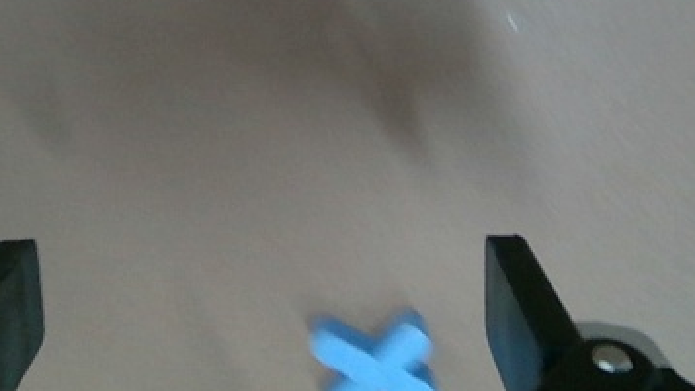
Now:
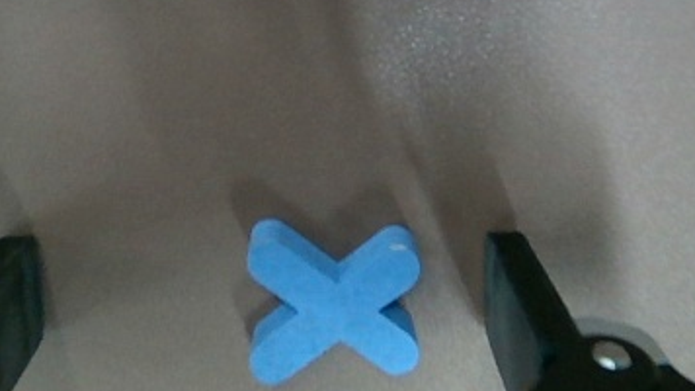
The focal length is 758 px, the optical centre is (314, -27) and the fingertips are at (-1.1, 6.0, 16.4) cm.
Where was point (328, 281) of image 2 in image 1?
[370, 358]
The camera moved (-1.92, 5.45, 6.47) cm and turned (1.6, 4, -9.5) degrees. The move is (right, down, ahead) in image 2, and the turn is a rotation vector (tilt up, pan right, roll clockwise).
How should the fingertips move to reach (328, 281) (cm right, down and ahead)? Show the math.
In image 1: (370, 358)
Lens distortion: small
Without the rotation = (370, 358) rotated by (-1.6, -4, 9.5) degrees = (251, 385)
Parallax in y = 385 - 281 = 104 px
Pixels from centre = 385 - (-27) = 412 px
Depth = (focal length · move down - pixels from centre · move ahead) / parallax = (758 · 5.45 - 412 · 6.47) / 104 = (4131.1 - 2665.64) / 104 = 1465.46 / 104 = 14.1 cm
Right of the camera = (x - centre x) · depth / focal length = (328 - 314) · 14.1 / 758 = 0.3 cm
Down from the camera = (y - centre y) · depth / focal length = (281 - (-27)) · 14.1 / 758 = 5.7 cm
Offset = (right, down, depth) - fingertips = (0.3, 5.7, 14.1) - (-1.1, 6.0, 16.4) = (1.4, -0.3, -2.3) cm
Between the fingers? yes
